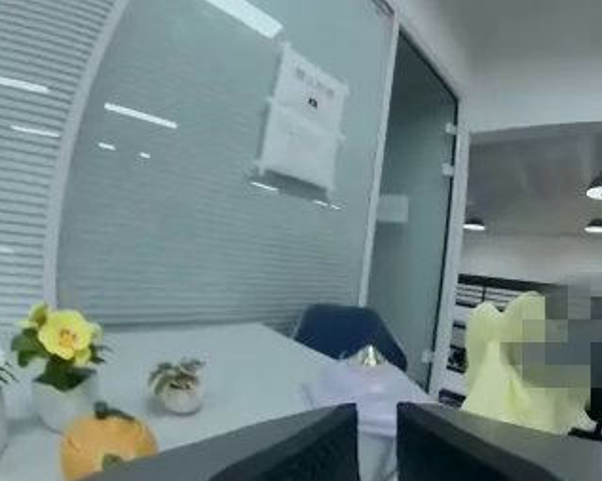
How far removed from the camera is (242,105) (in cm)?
91.2

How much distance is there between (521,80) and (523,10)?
79.0cm

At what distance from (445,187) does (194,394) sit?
2028 mm

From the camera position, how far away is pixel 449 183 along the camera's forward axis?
1.880 meters

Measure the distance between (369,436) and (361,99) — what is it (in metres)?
1.365

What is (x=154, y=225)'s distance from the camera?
2.564 feet

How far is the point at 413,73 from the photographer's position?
1656 mm

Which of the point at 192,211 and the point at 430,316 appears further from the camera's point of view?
the point at 430,316

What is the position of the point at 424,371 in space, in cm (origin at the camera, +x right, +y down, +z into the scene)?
(88.7, 99.3, 186.0)

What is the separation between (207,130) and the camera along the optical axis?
856mm

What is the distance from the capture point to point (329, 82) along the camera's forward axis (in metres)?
1.111

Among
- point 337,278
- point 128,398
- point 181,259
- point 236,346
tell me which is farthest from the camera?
point 337,278

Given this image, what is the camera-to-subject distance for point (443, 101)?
1934 mm

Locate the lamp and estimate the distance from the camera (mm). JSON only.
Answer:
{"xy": [363, 384], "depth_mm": 144}

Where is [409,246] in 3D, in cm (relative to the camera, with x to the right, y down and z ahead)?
(80.3, 3.8, 202.8)

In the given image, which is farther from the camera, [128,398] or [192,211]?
[192,211]

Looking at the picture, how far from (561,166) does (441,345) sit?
2.418 metres

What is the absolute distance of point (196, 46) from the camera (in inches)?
31.76
